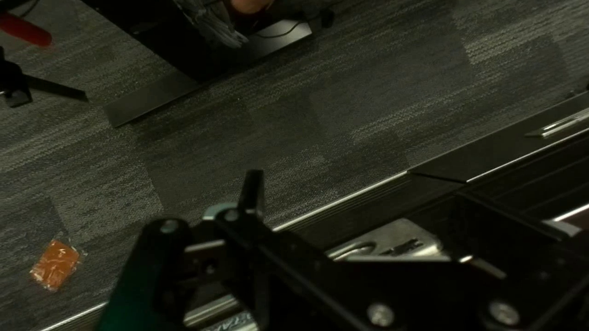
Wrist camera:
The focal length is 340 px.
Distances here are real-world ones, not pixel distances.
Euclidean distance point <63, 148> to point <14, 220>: 27.2 centimeters
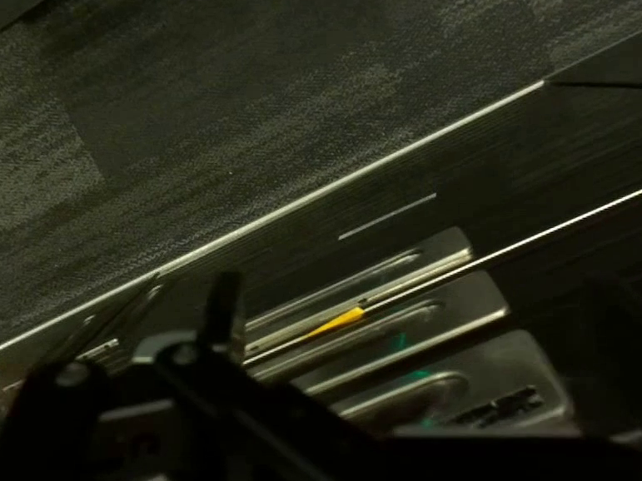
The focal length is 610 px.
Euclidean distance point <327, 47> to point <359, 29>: 5.8 centimeters
